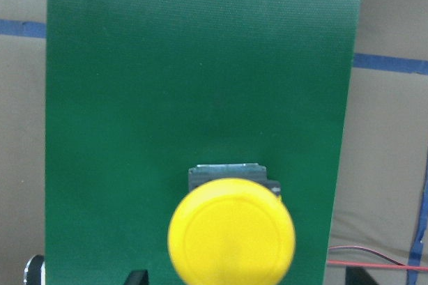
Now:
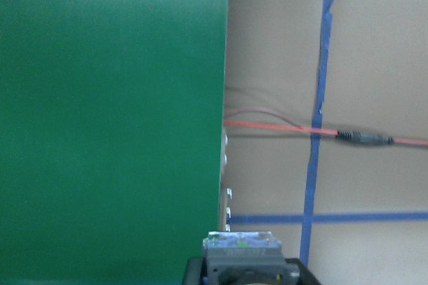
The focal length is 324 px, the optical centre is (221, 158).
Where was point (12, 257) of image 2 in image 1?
out of view
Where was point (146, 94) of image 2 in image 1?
hidden
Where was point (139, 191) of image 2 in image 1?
out of view
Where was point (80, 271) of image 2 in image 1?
out of view
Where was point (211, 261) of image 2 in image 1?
moved
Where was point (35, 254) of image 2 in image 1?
out of view
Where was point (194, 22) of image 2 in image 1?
[299, 183]
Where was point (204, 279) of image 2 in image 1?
on the gripper
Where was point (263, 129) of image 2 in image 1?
[351, 259]
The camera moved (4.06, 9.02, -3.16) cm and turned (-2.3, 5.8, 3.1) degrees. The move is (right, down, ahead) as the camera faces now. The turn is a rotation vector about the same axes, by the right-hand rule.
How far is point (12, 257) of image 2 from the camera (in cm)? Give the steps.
Same point in image 1: out of view, so can't triangulate
Depth ~ 21.7 cm
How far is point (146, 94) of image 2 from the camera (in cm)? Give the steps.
Same point in image 1: hidden, so can't triangulate
Depth ~ 20.8 cm
